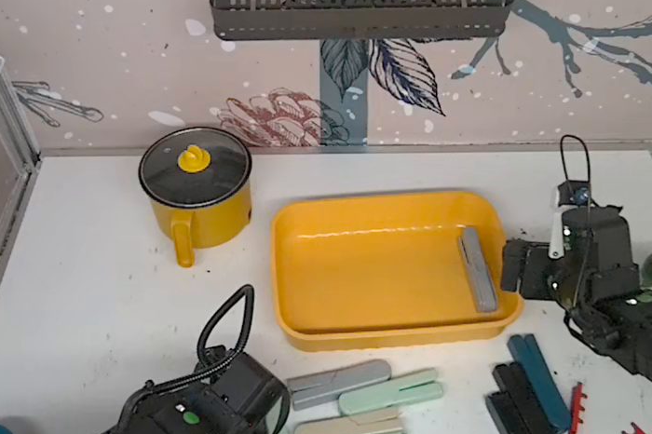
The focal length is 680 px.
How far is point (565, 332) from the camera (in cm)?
99.5
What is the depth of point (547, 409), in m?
0.892
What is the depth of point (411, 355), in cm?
97.4
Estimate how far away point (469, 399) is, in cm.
92.6
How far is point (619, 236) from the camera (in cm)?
68.2
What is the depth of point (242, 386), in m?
0.678
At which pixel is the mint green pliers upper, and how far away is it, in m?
(427, 383), 0.921 m
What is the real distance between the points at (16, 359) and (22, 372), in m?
0.026
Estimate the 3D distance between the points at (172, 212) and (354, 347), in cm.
33.3
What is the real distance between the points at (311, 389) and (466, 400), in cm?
21.2
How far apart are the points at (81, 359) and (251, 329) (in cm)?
38.9
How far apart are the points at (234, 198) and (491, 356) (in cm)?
43.8
